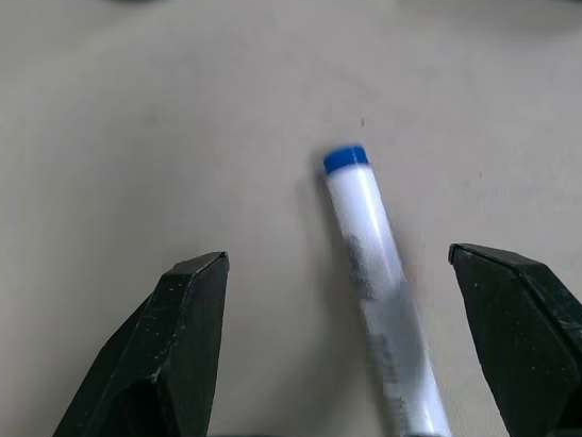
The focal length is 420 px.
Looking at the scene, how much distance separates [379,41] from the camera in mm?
141

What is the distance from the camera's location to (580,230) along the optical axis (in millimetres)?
125

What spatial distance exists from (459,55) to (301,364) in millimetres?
112

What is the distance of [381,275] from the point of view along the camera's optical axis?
112 millimetres

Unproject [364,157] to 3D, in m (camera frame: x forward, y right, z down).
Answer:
(0.123, 0.022, -0.018)

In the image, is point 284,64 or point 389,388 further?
point 284,64

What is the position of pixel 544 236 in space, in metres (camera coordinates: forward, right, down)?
(0.125, 0.077, 0.006)

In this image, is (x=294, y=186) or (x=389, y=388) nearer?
(x=389, y=388)

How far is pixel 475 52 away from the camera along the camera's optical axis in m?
0.138

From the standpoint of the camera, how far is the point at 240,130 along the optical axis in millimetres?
138

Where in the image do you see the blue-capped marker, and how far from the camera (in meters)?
(378, 289), 0.112 meters

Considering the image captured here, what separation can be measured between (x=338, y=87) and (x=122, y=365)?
10.9 cm

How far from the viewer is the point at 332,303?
0.404ft

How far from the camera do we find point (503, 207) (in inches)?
5.01

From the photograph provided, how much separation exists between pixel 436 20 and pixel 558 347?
0.389 feet

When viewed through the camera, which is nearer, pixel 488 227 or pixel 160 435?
pixel 160 435

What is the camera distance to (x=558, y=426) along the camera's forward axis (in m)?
0.063

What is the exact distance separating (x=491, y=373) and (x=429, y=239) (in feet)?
0.161
